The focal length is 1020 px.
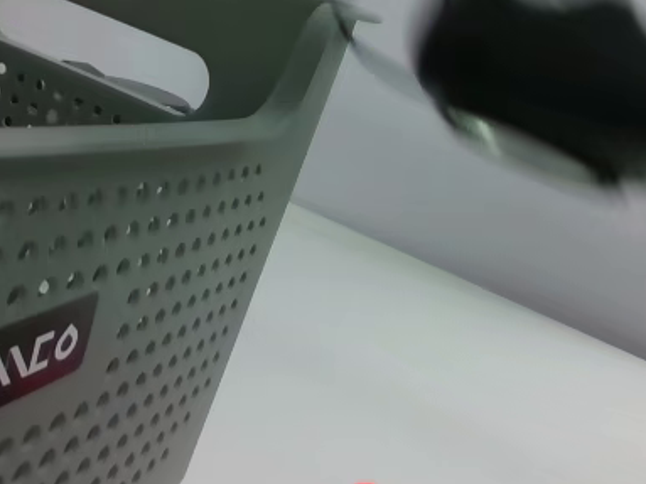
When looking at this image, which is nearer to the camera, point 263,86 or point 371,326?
point 263,86

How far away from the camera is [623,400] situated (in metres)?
0.691

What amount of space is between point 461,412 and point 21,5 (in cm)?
39.2

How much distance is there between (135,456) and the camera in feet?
1.023

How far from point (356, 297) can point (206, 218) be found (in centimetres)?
42.4

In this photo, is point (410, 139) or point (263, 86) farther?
point (410, 139)

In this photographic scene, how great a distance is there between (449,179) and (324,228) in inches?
4.47

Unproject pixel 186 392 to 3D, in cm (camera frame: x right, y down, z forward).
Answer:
(-4.5, 4.9, 33.5)

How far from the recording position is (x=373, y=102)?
878mm

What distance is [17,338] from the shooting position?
0.723 ft

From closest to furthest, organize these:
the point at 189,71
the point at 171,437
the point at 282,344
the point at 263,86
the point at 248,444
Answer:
the point at 171,437
the point at 263,86
the point at 248,444
the point at 282,344
the point at 189,71

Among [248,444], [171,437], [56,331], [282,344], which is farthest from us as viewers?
[282,344]

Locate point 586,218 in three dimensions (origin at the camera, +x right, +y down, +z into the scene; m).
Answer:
(0.211, -0.019, 0.847)

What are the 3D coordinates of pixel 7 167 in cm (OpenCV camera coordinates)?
(-5.9, -1.4, 18.8)

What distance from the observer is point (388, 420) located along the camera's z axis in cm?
53.2

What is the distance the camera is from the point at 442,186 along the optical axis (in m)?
0.874

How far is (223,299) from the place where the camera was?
1.093ft

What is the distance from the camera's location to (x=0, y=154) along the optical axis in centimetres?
18.0

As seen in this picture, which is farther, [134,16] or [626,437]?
[626,437]

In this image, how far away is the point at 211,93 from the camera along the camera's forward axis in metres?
0.402

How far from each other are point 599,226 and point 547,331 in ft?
0.372

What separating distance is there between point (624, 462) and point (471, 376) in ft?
0.324

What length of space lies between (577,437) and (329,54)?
36.2 centimetres
